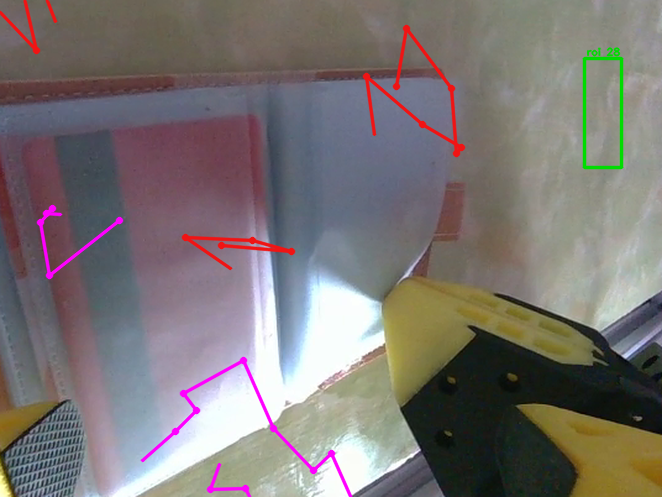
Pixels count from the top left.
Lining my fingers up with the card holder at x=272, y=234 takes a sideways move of 0.5 cm left.
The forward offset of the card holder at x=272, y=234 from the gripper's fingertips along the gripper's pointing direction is 4.6 cm.
